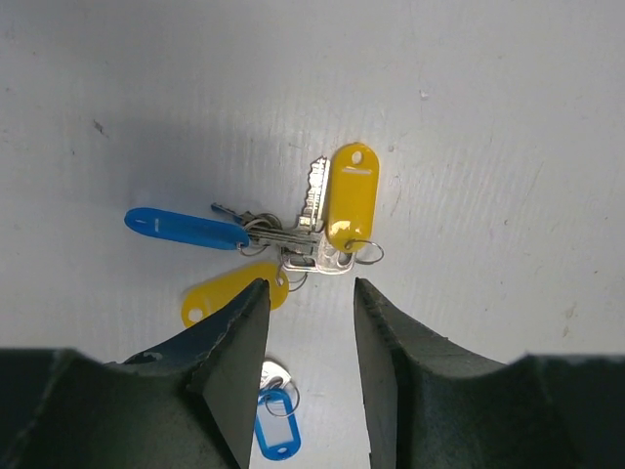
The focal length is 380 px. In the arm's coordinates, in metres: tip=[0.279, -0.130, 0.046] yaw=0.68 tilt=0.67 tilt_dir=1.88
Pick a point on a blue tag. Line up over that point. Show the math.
Blue tag: at (278, 439)
Where the gripper would land: (297, 262)
Offset right in the picture ≈ -0.010 m
Offset up in the picture ≈ -0.101 m
Picture right, in the arm's axes = (cos(yaw), sin(yaw)) = (cos(0.68), sin(0.68)) = (0.778, 0.629)
Picture up, in the arm's axes = (-sin(yaw), cos(yaw)) = (-0.629, 0.778)
Move = offset right × picture right + offset up × picture up = -0.010 × (0.778, 0.629) + (-0.101) × (-0.629, 0.778) = (0.056, -0.085) m
Target = tip + move = (0.279, -0.130) + (0.056, -0.085) = (0.335, -0.215) m
Distance to move = √(0.056² + (-0.085)²) = 0.102 m
Lined up to begin with (within 0.02 m)? 0.102 ≥ 0.02, so no
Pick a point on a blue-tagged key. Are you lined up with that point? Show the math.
Blue-tagged key: at (150, 222)
Where the gripper would land: (297, 262)
Offset right in the picture ≈ -0.059 m
Offset up in the picture ≈ 0.024 m
Picture right, in the arm's axes = (cos(yaw), sin(yaw)) = (cos(0.68), sin(0.68)) = (0.778, 0.629)
Picture up, in the arm's axes = (-sin(yaw), cos(yaw)) = (-0.629, 0.778)
Move = offset right × picture right + offset up × picture up = -0.059 × (0.778, 0.629) + 0.024 × (-0.629, 0.778) = (-0.061, -0.018) m
Target = tip + move = (0.279, -0.130) + (-0.061, -0.018) = (0.218, -0.148) m
Distance to move = √((-0.061)² + (-0.018)²) = 0.064 m
Lined up (within 0.02 m)? 0.064 ≥ 0.02, so no
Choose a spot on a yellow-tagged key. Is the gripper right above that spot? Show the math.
Yellow-tagged key: at (354, 171)
Where the gripper would land: (297, 262)
Offset right in the picture ≈ 0.026 m
Offset up in the picture ≈ 0.041 m
Picture right, in the arm's axes = (cos(yaw), sin(yaw)) = (cos(0.68), sin(0.68)) = (0.778, 0.629)
Picture up, in the arm's axes = (-sin(yaw), cos(yaw)) = (-0.629, 0.778)
Move = offset right × picture right + offset up × picture up = 0.026 × (0.778, 0.629) + 0.041 × (-0.629, 0.778) = (-0.006, 0.048) m
Target = tip + move = (0.279, -0.130) + (-0.006, 0.048) = (0.273, -0.082) m
Distance to move = √((-0.006)² + 0.048²) = 0.048 m
Lined up (within 0.02 m)? 0.048 ≥ 0.02, so no
